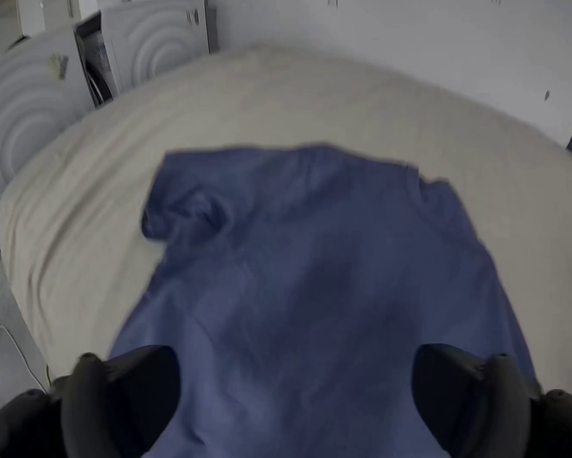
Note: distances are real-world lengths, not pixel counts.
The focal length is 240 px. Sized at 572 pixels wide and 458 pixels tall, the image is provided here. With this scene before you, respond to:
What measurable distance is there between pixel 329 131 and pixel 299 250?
0.776ft

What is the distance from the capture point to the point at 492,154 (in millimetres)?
370

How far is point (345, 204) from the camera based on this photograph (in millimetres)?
265

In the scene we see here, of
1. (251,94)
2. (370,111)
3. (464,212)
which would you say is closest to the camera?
(464,212)

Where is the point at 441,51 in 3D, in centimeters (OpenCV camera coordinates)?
(60.7, -71.3, 66.5)

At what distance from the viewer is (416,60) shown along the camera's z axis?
2.452 ft

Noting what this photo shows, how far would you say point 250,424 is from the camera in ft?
0.46

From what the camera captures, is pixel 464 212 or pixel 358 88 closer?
pixel 464 212

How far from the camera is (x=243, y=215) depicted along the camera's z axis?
250mm

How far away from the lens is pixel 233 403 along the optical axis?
5.87 inches

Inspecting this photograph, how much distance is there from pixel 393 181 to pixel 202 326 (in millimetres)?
275

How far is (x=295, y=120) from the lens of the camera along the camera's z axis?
1.307 feet

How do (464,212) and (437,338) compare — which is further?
(464,212)

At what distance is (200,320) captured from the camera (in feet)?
0.61

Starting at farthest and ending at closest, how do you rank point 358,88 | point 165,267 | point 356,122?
point 358,88 > point 356,122 > point 165,267

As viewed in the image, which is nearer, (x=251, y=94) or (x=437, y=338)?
(x=437, y=338)

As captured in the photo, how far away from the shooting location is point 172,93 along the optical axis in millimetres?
534

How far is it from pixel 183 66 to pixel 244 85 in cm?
43.7

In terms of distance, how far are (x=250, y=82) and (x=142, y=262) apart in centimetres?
52.0

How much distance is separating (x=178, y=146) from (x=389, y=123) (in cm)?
37.6

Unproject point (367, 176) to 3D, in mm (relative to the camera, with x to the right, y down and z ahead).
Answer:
(104, -67, 296)

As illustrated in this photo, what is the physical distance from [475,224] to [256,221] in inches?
10.76

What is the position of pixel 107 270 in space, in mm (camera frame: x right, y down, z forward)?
(-196, 45, 220)
